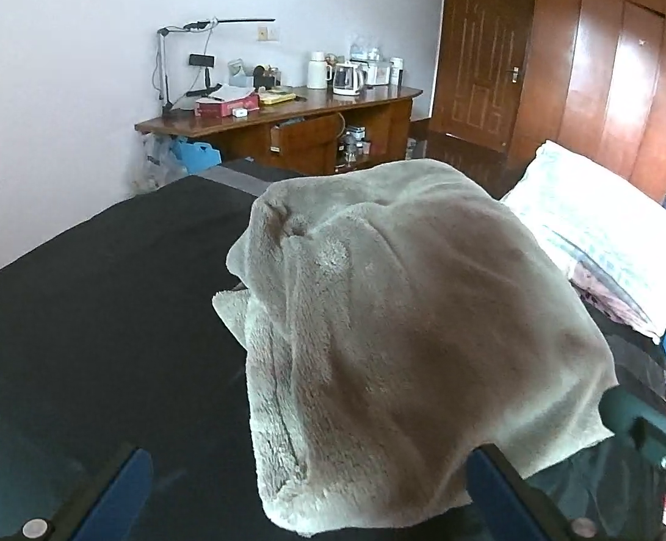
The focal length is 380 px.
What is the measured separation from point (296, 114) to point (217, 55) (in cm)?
54.4

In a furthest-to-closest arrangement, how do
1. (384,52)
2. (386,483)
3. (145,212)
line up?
(384,52)
(145,212)
(386,483)

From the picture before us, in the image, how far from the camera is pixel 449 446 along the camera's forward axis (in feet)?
0.44

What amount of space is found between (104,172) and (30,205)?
35.5cm

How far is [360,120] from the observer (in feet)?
7.26

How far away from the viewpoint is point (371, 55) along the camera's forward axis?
7.939ft

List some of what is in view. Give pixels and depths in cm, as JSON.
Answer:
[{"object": "wooden desk", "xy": [292, 124], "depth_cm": 157.2}, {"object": "dark sheet", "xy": [41, 350], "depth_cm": 24.9}, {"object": "kettle", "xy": [350, 78], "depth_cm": 211.2}]

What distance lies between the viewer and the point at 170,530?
15.0 cm

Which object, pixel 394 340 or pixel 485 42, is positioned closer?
pixel 394 340

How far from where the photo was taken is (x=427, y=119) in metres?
3.71

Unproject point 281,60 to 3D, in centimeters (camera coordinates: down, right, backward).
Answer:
(-122.9, -27.5, -189.1)

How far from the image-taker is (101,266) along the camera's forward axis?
351 millimetres

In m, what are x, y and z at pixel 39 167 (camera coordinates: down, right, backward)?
(-0.459, -1.104, -1.064)

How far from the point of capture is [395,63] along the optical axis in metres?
2.66

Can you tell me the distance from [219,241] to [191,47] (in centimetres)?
155.4

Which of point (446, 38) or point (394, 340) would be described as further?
point (446, 38)

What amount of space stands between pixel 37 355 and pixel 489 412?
34.5cm

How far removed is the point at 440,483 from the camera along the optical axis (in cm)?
12.6
